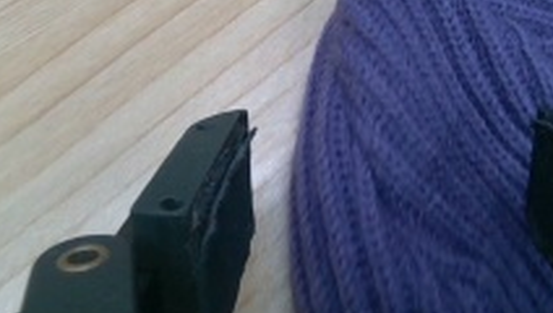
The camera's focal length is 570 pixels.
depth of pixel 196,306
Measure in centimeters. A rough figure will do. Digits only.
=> 7
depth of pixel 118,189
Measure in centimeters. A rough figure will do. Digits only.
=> 13
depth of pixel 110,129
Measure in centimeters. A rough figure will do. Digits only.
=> 14
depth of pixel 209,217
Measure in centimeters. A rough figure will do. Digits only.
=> 8
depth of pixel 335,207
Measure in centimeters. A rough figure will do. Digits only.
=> 10
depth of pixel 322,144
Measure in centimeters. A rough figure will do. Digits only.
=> 11
